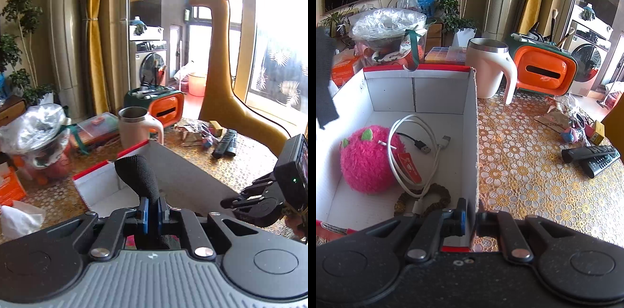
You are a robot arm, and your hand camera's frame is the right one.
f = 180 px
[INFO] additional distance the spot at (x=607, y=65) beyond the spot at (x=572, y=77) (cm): 107
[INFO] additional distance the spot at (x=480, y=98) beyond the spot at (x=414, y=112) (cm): 7
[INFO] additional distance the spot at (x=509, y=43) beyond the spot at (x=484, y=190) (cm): 12
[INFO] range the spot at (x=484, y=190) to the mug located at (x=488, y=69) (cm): 25
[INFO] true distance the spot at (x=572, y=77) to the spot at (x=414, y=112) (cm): 41
